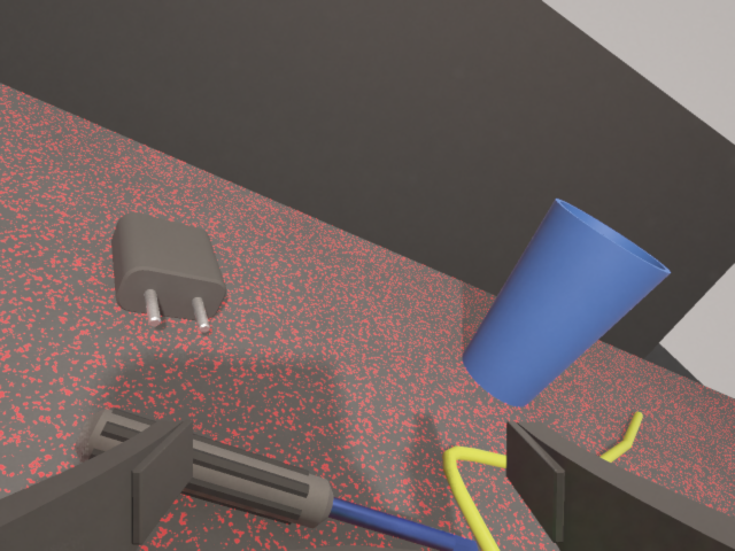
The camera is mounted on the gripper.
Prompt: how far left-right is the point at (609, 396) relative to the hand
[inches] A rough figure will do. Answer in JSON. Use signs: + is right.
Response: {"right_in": 8}

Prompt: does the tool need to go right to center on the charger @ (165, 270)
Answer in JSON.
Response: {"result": false}

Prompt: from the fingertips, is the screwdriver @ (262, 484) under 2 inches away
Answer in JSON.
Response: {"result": true}

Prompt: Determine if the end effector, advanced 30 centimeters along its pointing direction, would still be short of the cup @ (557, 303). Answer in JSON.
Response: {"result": false}

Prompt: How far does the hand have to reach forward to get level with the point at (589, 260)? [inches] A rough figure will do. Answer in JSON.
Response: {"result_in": 5}

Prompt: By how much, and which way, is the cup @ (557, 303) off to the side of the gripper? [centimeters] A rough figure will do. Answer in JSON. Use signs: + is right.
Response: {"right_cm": 11}

